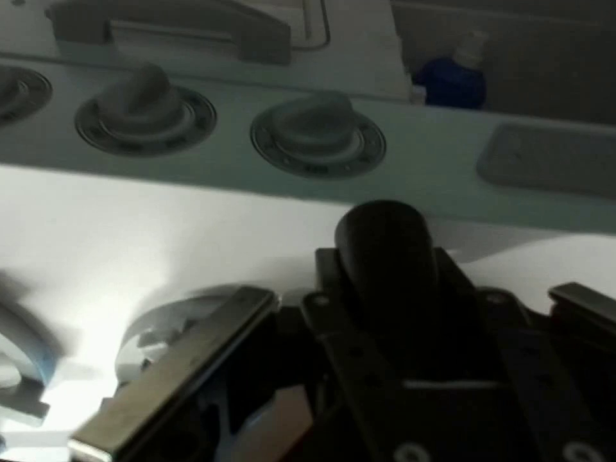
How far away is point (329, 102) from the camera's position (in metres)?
0.209

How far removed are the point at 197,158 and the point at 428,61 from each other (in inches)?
10.72

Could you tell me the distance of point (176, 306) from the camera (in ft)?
0.705

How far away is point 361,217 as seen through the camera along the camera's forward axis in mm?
159

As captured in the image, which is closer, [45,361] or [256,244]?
[256,244]

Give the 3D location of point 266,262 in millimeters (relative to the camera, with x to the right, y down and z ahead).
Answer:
(-17, 13, 197)

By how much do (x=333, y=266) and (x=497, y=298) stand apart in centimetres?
5.1

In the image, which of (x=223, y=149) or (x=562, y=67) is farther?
(x=562, y=67)

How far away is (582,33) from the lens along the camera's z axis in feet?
1.209

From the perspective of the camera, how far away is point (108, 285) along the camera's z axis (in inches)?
8.51

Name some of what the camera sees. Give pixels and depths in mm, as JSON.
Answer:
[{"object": "blue bottle", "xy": [453, 83], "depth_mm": 375}, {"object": "black bottle", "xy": [382, 234], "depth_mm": 152}]

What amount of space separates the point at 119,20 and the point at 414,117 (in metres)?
0.167

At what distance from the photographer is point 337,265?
6.04 inches

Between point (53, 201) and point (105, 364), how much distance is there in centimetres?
11.7

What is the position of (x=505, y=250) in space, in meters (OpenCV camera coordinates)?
(0.076, 0.008, 0.183)

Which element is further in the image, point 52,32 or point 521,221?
point 52,32

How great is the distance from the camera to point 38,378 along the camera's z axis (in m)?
0.255

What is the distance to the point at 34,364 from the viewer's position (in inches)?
9.68
